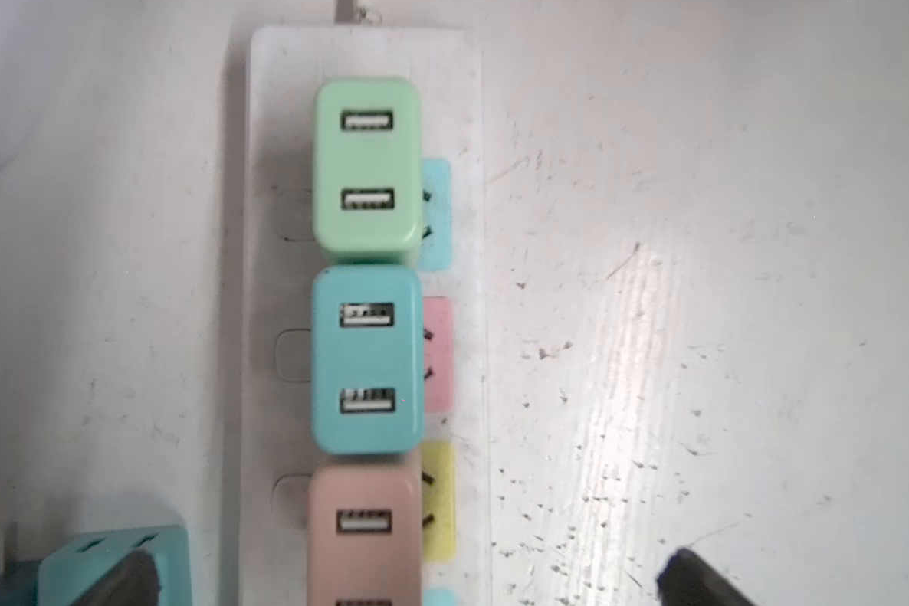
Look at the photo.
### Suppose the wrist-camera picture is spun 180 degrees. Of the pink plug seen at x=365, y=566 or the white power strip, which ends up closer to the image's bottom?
the white power strip

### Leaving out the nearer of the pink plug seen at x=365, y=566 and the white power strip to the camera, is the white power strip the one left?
yes

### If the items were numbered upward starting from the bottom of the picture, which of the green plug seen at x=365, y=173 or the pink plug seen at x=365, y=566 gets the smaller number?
the pink plug

